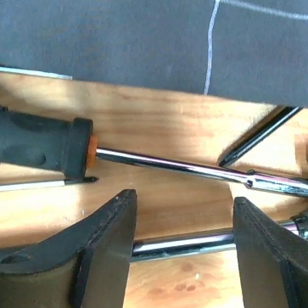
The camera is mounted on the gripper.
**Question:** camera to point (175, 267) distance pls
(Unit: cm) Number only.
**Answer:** 16

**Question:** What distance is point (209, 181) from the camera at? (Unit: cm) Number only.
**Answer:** 15

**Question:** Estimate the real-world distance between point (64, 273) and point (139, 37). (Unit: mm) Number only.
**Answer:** 80

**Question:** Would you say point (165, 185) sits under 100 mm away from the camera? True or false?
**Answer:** false

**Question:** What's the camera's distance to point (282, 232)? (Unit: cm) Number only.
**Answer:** 9

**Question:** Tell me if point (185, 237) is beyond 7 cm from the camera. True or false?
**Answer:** true

